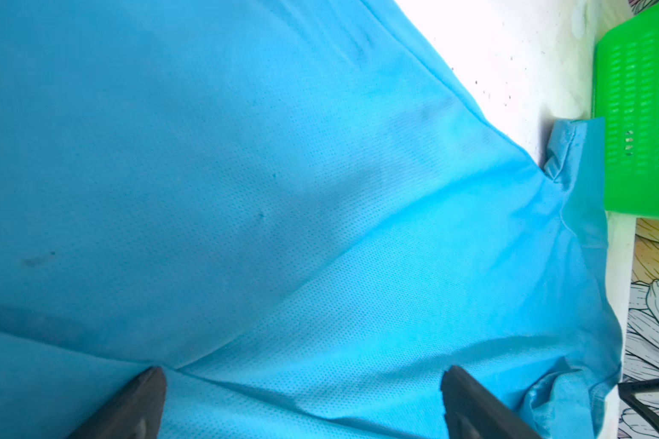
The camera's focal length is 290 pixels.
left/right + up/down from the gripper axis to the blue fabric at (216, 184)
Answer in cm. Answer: It's 3.1 cm left and 5.2 cm up.
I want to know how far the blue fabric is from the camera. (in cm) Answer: I'd estimate 10.4 cm.
